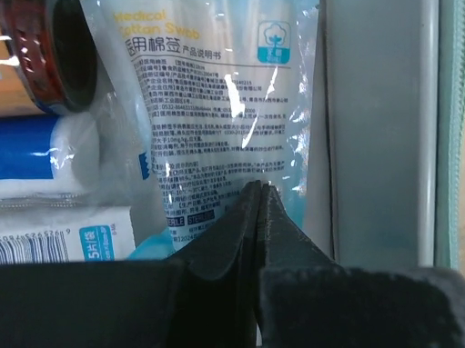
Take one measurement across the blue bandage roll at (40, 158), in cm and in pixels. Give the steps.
True span ≈ 2.6 cm
Edges: (38, 116), (43, 194)
Span in the image = √((43 - 38)² + (194 - 116)²) = 78 px
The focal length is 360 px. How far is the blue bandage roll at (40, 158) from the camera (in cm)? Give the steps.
Depth = focal length · true span / span in the image = 360 · 2.6 / 78 = 12.0 cm
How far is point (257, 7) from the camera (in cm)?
13.5
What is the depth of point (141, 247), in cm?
13.0
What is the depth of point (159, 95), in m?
0.123
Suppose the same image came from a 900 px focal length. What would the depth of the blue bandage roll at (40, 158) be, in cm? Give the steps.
Depth = focal length · true span / span in the image = 900 · 2.6 / 78 = 30.0 cm
